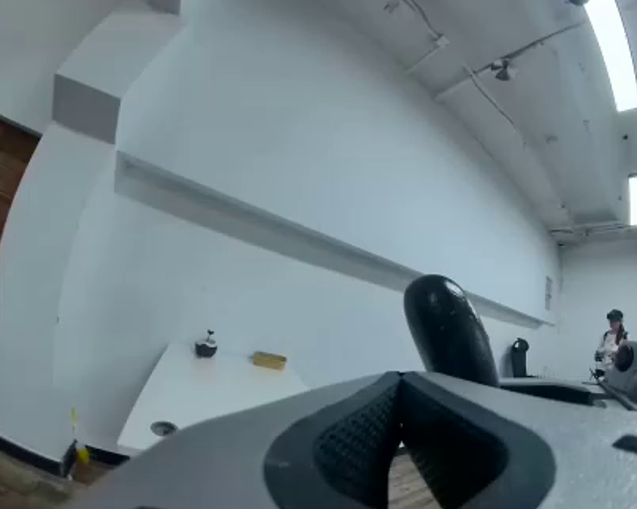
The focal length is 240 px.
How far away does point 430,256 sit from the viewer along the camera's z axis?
65.77 inches

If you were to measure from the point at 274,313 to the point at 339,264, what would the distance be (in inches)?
19.48

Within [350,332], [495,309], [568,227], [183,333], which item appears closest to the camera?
[183,333]

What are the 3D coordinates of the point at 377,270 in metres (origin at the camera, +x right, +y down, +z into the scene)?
(0.409, 0.112, 1.641)

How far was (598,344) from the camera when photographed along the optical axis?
205.9 centimetres

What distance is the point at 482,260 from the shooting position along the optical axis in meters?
1.965

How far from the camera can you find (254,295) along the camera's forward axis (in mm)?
1328

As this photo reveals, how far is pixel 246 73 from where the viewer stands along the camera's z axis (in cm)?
123.2

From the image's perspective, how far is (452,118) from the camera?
1.975m

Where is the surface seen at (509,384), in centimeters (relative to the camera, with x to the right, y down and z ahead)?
(12.1, 9.1, 11.4)

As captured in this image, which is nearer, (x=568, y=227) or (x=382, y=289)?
(x=382, y=289)

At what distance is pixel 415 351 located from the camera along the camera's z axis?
170.6 cm

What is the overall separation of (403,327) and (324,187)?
3.781 ft

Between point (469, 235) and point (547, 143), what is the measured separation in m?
1.681

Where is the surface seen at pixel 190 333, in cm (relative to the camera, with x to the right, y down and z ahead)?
(-65.7, 38.7, 119.5)

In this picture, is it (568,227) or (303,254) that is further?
(568,227)

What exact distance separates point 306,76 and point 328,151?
21.10 inches

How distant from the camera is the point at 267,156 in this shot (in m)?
1.264

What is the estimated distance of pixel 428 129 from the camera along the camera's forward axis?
70.87 inches

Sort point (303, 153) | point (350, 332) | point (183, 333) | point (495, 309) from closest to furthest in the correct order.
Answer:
point (183, 333), point (303, 153), point (350, 332), point (495, 309)

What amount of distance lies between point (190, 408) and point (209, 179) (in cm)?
94.2

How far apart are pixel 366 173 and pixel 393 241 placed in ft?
1.604
